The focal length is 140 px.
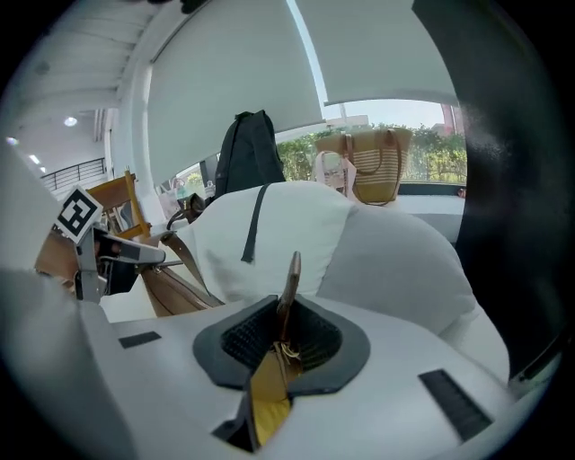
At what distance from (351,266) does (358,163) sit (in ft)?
1.20

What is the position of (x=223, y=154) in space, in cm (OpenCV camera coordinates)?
(-28.2, -31.3, 51.8)

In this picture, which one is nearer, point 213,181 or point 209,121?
point 209,121

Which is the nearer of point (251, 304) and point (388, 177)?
point (251, 304)

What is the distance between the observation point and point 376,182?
1.302 ft

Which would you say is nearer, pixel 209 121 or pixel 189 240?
pixel 189 240

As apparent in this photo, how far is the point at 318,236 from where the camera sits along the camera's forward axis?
0.849 feet

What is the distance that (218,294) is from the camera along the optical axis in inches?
12.54

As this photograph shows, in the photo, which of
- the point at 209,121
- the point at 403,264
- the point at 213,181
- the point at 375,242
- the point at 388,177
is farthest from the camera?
the point at 213,181

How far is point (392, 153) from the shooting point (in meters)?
0.34

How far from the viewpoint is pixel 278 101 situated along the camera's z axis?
19.63 inches

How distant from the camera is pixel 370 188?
1.352 ft

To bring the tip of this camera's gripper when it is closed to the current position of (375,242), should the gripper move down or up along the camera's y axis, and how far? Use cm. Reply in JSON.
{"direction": "up", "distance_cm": 2.8}

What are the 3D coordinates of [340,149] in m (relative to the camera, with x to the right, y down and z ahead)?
(0.183, -0.265, 0.410)

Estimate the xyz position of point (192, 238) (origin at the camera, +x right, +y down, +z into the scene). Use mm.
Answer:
(-308, 39, 385)

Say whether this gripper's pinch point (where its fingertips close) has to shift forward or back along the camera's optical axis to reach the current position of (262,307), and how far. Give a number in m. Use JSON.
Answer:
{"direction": "back", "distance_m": 0.022}

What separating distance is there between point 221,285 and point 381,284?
13.93 inches

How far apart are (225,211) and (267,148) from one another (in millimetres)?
282

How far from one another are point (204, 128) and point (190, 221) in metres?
0.59

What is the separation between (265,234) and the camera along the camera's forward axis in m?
0.31

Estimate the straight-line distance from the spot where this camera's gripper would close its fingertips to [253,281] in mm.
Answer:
221

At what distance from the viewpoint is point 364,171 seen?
0.40m

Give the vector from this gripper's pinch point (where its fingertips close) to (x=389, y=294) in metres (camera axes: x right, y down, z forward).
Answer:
(0.145, 0.039, 0.040)

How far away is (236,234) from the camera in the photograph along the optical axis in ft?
1.11

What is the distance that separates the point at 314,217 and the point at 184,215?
27.85 inches

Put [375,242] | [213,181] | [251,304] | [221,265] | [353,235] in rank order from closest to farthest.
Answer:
1. [251,304]
2. [375,242]
3. [353,235]
4. [221,265]
5. [213,181]

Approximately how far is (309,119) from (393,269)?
655 millimetres
